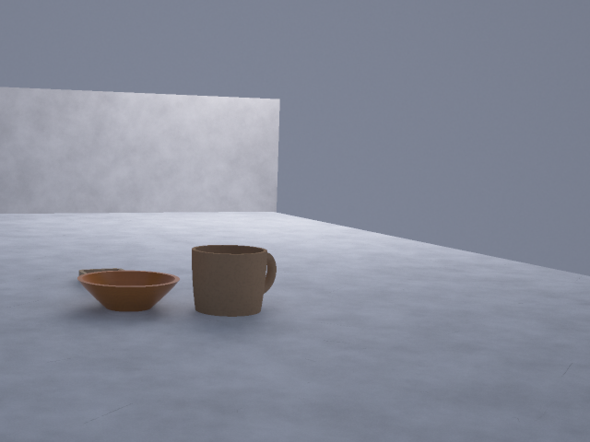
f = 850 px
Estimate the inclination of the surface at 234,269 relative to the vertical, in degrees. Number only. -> 2
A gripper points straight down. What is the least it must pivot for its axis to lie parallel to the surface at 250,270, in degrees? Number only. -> 2
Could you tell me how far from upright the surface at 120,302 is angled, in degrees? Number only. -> 45
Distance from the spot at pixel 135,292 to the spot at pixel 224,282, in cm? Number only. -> 8.4
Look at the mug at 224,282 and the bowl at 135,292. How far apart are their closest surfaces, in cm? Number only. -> 1.2
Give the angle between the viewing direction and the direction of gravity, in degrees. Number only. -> 85
